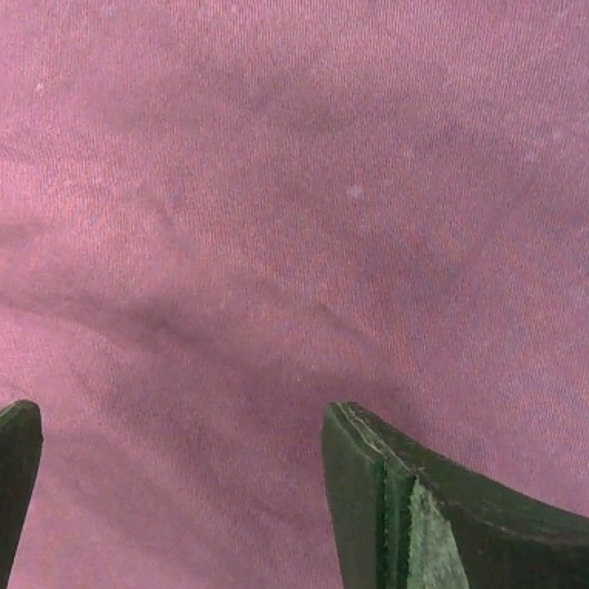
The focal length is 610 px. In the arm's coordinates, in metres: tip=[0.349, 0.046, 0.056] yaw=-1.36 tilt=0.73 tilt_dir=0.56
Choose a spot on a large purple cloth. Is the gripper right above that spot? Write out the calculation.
Large purple cloth: pixel (185, 207)
Where the gripper would land: (217, 375)
Gap right in the picture ≈ -0.009 m
Gap up in the picture ≈ 0.049 m
Picture right, in the arm's axes = (cos(yaw), sin(yaw)) = (cos(-1.36), sin(-1.36)) = (0.209, -0.978)
Picture up, in the arm's axes = (-sin(yaw), cos(yaw)) = (0.978, 0.209)
Move = gap right * picture right + gap up * picture up = -0.009 * (0.209, -0.978) + 0.049 * (0.978, 0.209) = (0.046, 0.019) m
New position = tip + move = (0.349, 0.046) + (0.046, 0.019) = (0.395, 0.065) m
Distance to move = sqrt(0.046^2 + 0.019^2) = 0.050 m
Lined up (within 0.02 m)? 0.050 >= 0.02, so no
